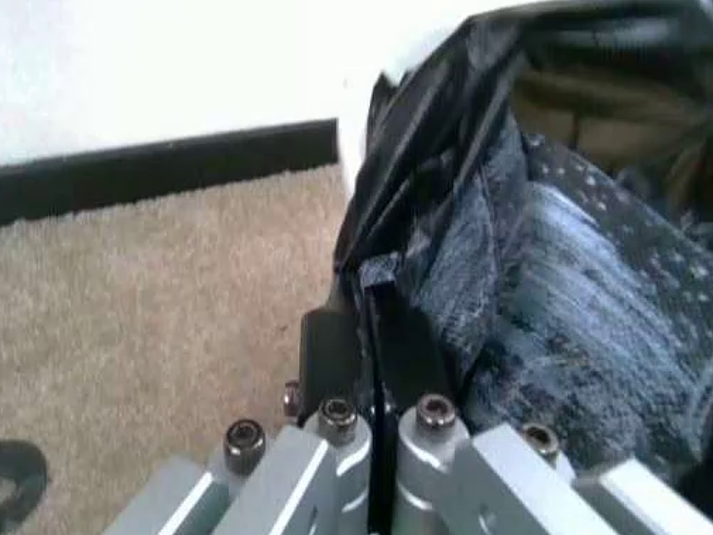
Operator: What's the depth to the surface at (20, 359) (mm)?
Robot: about 357 mm
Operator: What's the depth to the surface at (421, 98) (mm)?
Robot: about 126 mm
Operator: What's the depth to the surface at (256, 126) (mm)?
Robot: about 545 mm
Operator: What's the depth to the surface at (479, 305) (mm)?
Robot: about 116 mm
